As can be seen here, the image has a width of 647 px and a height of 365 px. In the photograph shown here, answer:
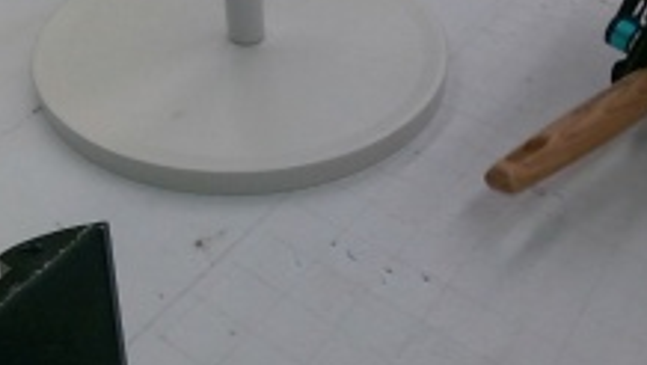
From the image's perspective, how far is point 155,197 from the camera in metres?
0.276

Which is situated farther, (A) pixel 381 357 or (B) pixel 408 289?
(B) pixel 408 289

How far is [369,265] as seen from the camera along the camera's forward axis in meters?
0.252

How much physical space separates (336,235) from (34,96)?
0.169 m

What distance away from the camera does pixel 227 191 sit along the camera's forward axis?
10.88 inches

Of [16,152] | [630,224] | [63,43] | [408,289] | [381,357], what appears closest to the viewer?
[381,357]

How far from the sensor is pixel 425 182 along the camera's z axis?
0.286 m

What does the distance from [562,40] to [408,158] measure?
0.148 m

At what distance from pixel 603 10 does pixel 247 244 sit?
0.286 metres

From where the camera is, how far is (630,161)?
0.300 meters

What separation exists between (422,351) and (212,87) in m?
0.164

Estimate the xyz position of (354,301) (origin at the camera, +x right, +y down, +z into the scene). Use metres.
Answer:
(0.012, 0.045, 0.239)

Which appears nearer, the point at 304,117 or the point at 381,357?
the point at 381,357

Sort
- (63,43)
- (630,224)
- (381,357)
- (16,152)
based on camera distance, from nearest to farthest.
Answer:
(381,357) → (630,224) → (16,152) → (63,43)

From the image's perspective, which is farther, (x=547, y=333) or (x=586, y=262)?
(x=586, y=262)

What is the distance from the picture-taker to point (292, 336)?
22.8 centimetres

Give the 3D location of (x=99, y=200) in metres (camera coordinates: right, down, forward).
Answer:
(-0.092, 0.008, 0.274)

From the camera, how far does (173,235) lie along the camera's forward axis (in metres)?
0.261

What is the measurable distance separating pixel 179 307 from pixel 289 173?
74 mm

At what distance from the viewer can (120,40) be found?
13.41 inches

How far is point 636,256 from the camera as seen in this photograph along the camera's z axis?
258 mm

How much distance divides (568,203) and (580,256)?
0.101ft

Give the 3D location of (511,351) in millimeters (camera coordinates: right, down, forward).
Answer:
(68, 61, 225)
